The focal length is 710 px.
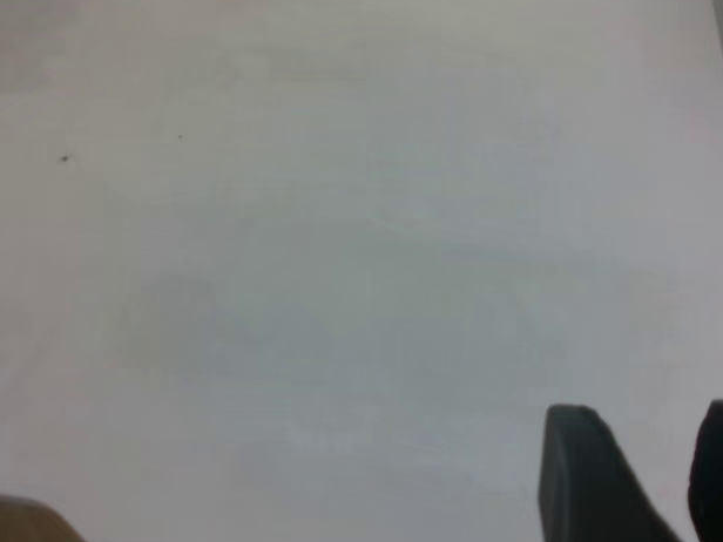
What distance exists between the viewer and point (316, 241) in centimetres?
50.7

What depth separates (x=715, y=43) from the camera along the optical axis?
0.623 metres

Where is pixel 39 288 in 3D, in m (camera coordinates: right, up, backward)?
(-0.215, -0.011, -0.481)

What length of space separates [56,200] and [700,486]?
19.21 inches

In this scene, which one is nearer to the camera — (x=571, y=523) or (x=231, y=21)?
(x=571, y=523)

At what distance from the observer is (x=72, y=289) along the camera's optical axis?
18.94 inches

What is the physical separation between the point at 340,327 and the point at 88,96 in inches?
11.12

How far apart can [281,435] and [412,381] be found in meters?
0.089

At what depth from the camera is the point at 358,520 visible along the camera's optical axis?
16.17 inches

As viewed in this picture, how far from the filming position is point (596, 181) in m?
0.542

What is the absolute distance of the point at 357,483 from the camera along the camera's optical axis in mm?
421

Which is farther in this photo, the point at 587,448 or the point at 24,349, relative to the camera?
the point at 24,349

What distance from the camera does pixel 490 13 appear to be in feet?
2.076

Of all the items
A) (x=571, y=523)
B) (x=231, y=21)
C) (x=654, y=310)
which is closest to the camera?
(x=571, y=523)

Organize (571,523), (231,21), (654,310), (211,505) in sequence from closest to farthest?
(571,523) → (211,505) → (654,310) → (231,21)

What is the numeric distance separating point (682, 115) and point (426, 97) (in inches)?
8.06

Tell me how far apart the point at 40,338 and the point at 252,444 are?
157 mm

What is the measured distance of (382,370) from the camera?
459 millimetres

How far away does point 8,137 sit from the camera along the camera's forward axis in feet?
1.785

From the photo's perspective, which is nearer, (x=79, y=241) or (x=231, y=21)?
(x=79, y=241)

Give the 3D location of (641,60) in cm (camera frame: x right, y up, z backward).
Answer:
(23.6, 17.8, -61.0)

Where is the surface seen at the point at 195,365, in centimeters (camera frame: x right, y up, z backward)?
(-10.6, -6.1, -45.7)

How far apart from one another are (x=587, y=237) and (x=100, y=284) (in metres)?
0.341
